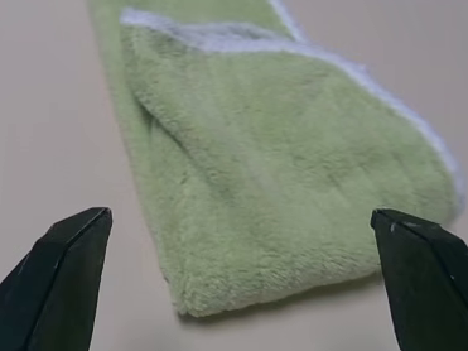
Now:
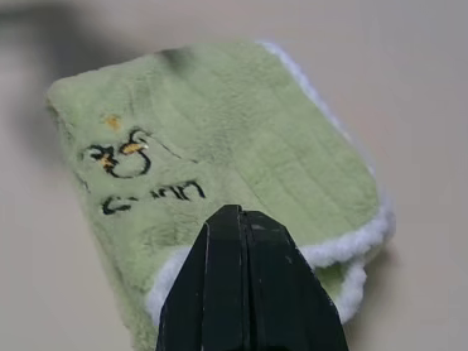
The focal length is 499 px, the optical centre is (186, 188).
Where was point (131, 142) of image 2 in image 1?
moved
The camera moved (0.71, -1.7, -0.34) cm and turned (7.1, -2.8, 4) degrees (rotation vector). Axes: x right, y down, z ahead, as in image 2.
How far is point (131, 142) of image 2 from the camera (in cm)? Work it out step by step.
Same point in image 1: it moved, so can't triangulate
Estimated depth ≈ 24.2 cm
